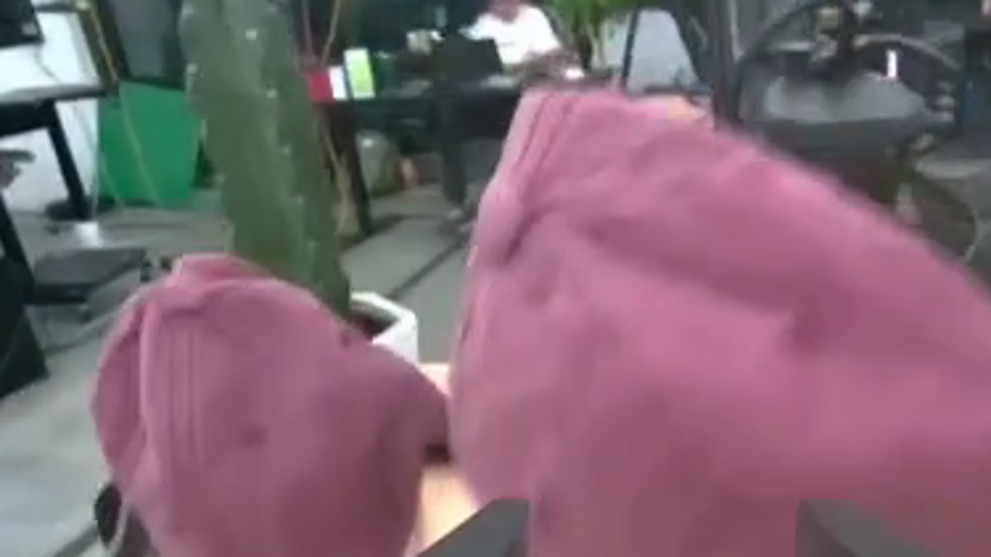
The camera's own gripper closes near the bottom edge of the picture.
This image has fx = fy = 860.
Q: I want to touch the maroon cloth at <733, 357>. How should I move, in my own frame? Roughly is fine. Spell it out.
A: Right: seventeen millimetres, up: six millimetres, forward: fifty-nine millimetres
